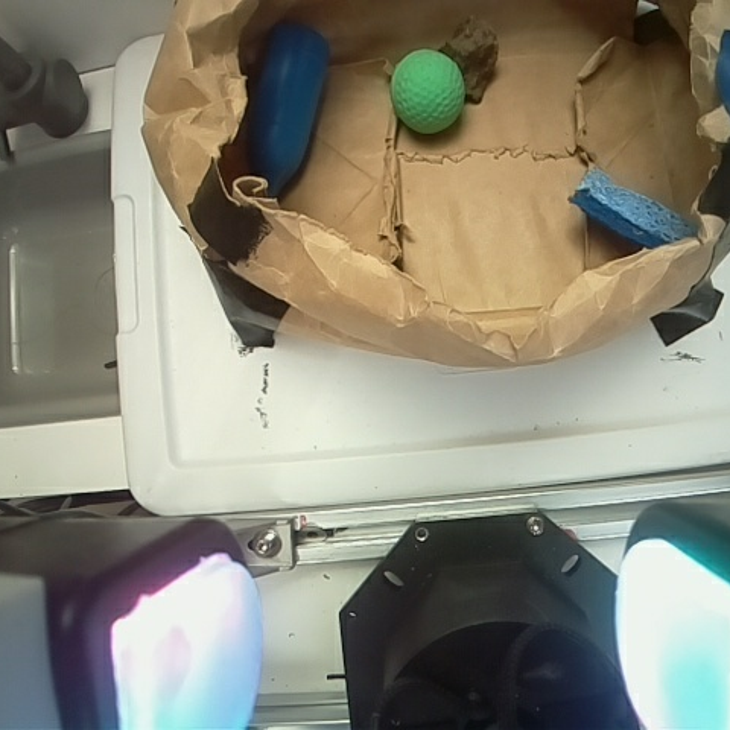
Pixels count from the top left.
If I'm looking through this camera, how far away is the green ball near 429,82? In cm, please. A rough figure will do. 25 cm
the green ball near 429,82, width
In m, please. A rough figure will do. 0.04 m
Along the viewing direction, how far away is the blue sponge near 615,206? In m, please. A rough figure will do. 0.23 m
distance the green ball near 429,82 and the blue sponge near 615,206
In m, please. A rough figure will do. 0.11 m
